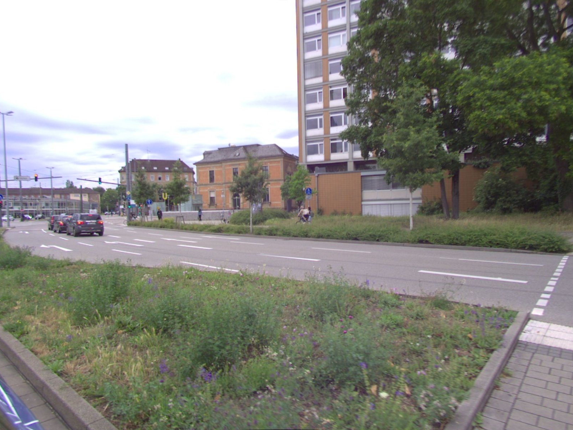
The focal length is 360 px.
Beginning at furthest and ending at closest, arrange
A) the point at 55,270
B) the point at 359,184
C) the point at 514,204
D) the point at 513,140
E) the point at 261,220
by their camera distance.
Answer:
the point at 359,184
the point at 261,220
the point at 514,204
the point at 513,140
the point at 55,270

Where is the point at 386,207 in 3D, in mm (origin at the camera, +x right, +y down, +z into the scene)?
(9902, -749, 35410)

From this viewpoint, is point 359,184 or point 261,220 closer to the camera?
point 261,220

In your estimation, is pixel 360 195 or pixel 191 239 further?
pixel 360 195

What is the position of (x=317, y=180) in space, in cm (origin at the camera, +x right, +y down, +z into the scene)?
(332, -365, 3848)

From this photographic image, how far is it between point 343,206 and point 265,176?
15941 mm

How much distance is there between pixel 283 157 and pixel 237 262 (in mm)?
55551

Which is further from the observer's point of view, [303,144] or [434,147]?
[303,144]

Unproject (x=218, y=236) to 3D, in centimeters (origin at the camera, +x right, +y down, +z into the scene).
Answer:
(-489, 152, 2586)

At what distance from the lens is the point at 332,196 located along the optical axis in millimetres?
37765

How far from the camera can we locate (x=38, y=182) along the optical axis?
41.9 m

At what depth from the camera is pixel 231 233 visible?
25275 mm

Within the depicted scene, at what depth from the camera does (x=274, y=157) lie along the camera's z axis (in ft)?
218

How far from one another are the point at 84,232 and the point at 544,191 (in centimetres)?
3423

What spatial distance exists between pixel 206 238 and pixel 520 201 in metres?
24.1

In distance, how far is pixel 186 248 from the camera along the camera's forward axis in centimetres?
1708

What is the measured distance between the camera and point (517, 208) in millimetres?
27695

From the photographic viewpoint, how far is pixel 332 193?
37746 mm

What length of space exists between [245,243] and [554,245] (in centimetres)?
1389

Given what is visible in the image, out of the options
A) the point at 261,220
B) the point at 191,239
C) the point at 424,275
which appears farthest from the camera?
the point at 261,220

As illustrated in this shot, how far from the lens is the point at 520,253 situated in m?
12.4

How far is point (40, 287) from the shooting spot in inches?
299

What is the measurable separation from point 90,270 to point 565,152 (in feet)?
67.2
